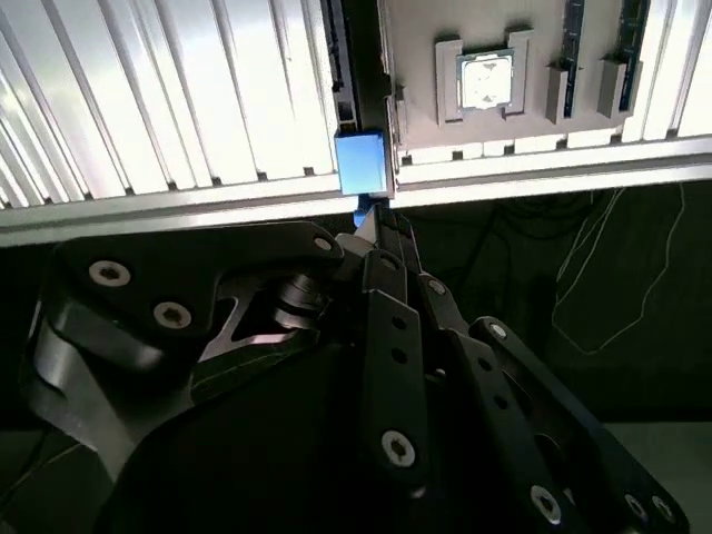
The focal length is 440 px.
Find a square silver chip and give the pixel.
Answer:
[486,81]

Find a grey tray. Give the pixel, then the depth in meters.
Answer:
(414,46), 0.300 meters

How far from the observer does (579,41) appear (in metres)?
0.270

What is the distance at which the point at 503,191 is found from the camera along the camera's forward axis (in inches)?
14.31

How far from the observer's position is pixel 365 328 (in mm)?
90

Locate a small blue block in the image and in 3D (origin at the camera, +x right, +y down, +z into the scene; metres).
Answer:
[362,166], at (0.003, -0.043, 0.192)

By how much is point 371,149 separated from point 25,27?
302 mm

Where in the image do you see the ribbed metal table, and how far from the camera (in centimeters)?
[168, 100], 33.8 centimeters

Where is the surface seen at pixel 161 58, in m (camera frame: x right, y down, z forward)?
(-0.142, -0.152, 0.321)

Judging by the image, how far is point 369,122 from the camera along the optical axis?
18.5cm

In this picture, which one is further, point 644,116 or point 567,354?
point 567,354

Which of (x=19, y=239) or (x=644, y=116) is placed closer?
(x=644, y=116)

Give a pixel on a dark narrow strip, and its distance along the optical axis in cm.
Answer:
[354,57], 17.2 cm

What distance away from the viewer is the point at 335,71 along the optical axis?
17.5 centimetres

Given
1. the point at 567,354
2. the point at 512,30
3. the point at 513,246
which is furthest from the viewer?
the point at 567,354

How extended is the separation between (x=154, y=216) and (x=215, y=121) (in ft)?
0.359

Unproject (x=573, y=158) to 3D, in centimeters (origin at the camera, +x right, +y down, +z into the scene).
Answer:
(17.3, -8.4, 34.5)

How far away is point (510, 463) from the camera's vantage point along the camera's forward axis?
71 millimetres

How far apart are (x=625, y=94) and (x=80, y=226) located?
45.3 centimetres

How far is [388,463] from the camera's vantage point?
62 millimetres

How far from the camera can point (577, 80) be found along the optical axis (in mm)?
305

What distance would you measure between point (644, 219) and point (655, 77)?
1168mm
